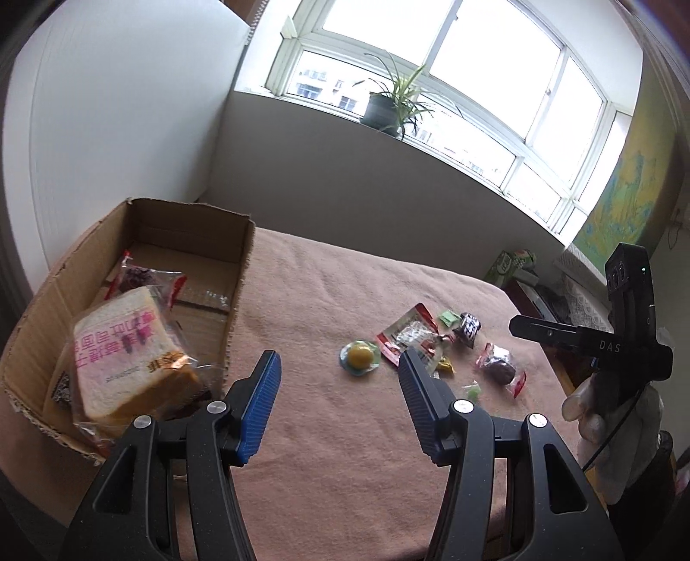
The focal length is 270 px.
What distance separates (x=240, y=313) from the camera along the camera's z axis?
9.91 inches

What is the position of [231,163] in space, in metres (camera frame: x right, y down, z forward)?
(-0.312, -0.355, 0.665)

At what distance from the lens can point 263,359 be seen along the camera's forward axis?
10.7 centimetres

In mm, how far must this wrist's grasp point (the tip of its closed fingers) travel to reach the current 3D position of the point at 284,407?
102

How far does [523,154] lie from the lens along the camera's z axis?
1328mm

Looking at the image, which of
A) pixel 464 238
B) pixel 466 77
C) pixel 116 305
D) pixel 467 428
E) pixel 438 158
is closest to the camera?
pixel 467 428

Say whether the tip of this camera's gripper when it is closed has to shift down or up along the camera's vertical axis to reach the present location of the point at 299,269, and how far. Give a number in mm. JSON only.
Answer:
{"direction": "up", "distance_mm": 56}

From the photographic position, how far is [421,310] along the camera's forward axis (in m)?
0.33

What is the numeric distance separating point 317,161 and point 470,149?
123.6cm

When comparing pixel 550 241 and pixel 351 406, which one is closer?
pixel 351 406

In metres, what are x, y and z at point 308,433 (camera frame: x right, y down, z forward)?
(-0.025, 0.116, 0.186)

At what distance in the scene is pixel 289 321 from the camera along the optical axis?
10.50 inches

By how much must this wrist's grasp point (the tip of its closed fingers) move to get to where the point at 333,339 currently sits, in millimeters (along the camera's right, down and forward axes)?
(-6, 20, 142)

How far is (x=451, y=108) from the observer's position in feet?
3.91

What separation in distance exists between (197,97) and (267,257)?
41.1cm

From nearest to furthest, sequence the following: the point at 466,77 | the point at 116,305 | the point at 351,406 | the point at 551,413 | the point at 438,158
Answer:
the point at 116,305 → the point at 351,406 → the point at 551,413 → the point at 438,158 → the point at 466,77

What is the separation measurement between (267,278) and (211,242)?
0.257ft

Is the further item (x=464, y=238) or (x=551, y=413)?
(x=464, y=238)

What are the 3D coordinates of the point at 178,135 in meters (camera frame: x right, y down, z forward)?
(-0.318, -0.300, 0.391)

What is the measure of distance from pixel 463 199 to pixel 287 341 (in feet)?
2.59

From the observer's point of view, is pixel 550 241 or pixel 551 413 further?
pixel 550 241

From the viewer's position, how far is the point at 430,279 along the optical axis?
43.6cm

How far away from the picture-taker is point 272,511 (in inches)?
5.03

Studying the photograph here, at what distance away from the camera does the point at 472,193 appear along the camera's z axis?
776 millimetres

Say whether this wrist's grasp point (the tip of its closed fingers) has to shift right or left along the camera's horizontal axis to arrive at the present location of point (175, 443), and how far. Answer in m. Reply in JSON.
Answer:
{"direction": "left", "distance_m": 0.050}

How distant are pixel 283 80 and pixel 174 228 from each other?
126.0cm

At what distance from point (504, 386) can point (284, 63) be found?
59.61 inches
